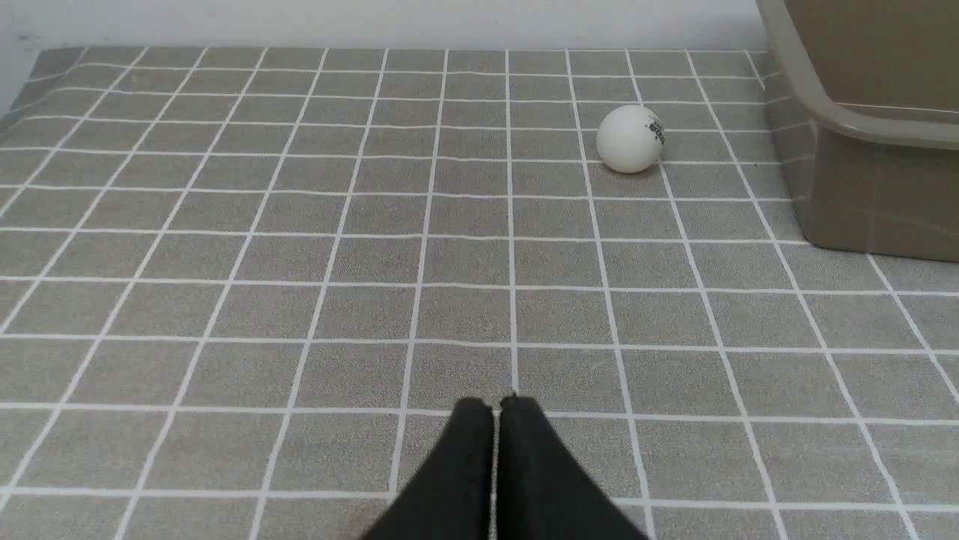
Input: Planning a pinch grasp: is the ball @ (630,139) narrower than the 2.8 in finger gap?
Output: Yep.
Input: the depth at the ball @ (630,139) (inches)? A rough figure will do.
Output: 16 in.
